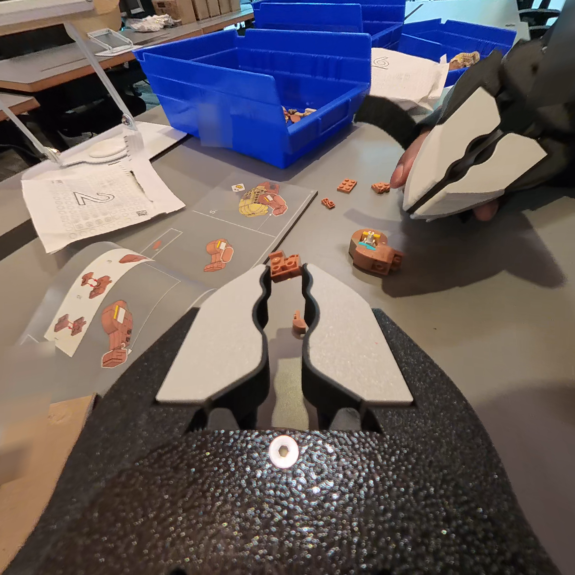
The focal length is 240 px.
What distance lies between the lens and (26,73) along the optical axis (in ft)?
3.886

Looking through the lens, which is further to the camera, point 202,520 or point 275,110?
point 275,110

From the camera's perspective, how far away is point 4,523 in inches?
5.08

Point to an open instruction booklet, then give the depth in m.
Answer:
(249, 217), 0.274 m

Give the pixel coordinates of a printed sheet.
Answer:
[93,202]

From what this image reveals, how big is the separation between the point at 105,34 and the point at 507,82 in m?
2.136

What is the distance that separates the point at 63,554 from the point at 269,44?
60.7 centimetres

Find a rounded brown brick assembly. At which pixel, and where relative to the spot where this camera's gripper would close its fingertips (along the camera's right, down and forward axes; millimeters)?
[372,252], offset (75, -20, 68)

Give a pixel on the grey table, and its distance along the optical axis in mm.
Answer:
[451,342], 176 mm

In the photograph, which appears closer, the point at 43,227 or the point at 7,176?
the point at 43,227

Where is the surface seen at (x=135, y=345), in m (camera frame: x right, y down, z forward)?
(-0.105, 0.040, 0.167)

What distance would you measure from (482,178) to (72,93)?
1.902 m

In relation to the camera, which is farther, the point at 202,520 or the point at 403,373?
the point at 403,373

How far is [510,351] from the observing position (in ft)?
0.558

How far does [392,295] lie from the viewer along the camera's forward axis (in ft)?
0.669

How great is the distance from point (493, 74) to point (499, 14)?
1966 millimetres

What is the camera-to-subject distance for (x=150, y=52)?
36.7 centimetres

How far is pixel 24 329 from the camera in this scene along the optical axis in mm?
207

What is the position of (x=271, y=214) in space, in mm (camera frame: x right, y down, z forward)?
(-19, -83, 275)

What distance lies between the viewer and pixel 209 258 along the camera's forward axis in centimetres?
23.8

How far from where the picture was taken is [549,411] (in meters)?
0.147
